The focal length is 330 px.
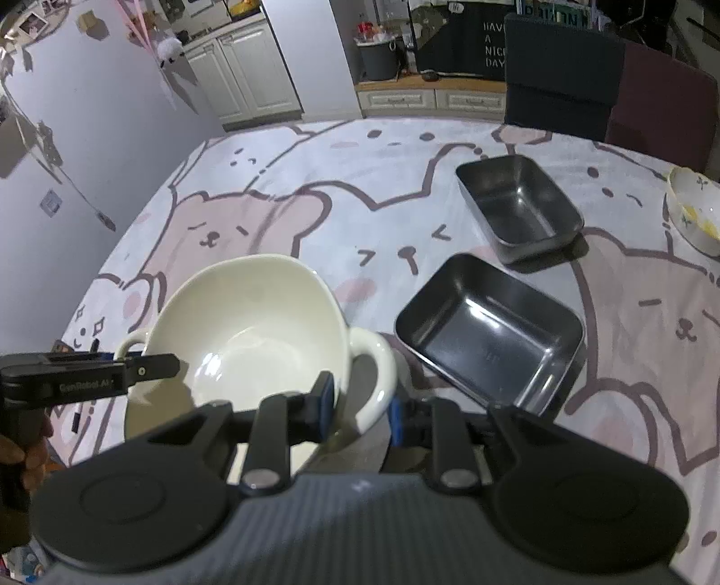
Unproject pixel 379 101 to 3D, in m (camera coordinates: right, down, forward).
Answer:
(0.117, -1.309, 1.858)

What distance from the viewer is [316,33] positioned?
149.7cm

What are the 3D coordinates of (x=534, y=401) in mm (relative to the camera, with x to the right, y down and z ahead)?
(140, 78, 236)

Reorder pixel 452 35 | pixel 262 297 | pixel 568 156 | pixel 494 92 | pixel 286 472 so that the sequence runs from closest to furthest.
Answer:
pixel 286 472
pixel 262 297
pixel 568 156
pixel 452 35
pixel 494 92

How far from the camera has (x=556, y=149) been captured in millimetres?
394

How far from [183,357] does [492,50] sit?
2057mm

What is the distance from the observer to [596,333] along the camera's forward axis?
0.254 metres

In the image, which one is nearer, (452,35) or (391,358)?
(391,358)

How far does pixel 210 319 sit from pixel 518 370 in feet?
0.807

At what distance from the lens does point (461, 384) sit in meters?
0.229

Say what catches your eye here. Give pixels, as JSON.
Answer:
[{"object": "small patterned bowl", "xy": [695, 211]}]

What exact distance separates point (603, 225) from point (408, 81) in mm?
1892

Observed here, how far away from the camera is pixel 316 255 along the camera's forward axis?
37.7 centimetres

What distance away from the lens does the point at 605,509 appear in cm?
3.9

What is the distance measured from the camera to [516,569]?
0.033 meters

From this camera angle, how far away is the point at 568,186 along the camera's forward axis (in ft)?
1.160

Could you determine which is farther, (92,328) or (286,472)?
(92,328)

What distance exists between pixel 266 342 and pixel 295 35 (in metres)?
2.172
